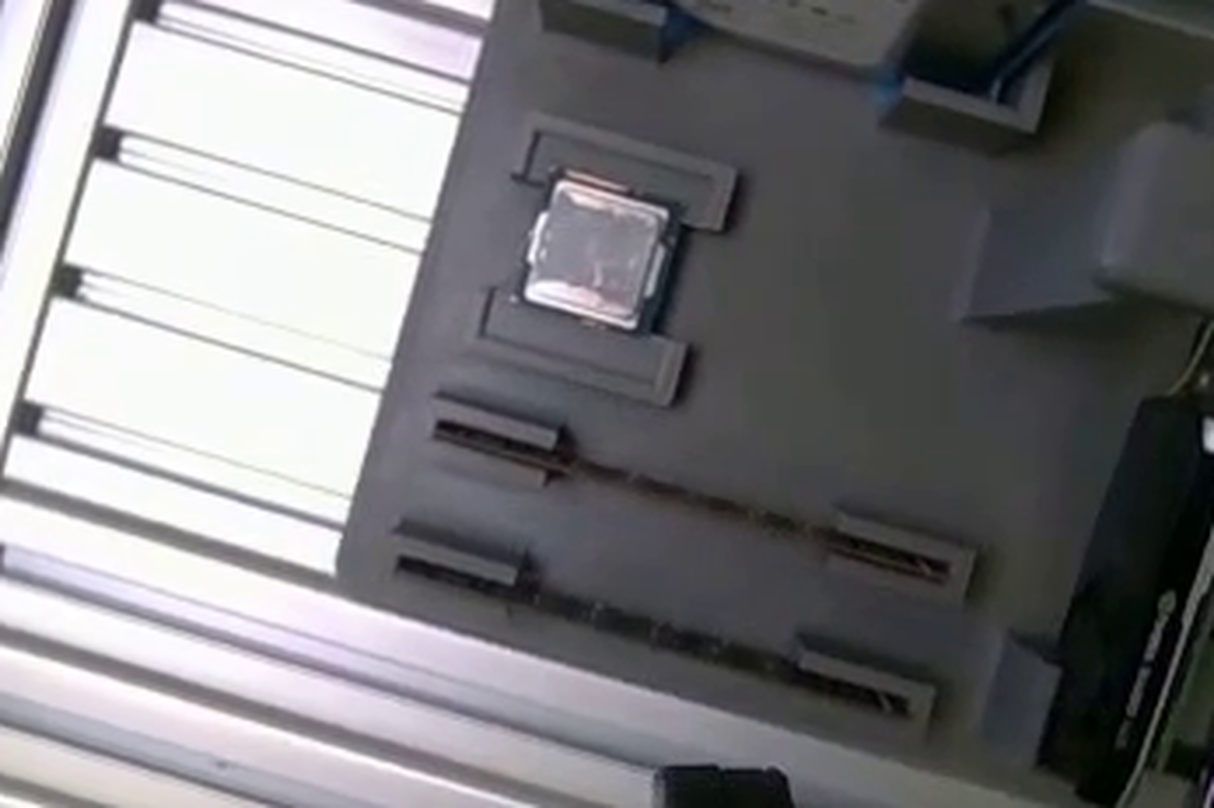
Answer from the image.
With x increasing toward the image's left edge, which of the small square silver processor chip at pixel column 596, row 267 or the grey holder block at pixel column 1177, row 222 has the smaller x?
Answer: the grey holder block
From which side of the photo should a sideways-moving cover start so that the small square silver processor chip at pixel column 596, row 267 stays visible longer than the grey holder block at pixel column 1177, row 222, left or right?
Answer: right
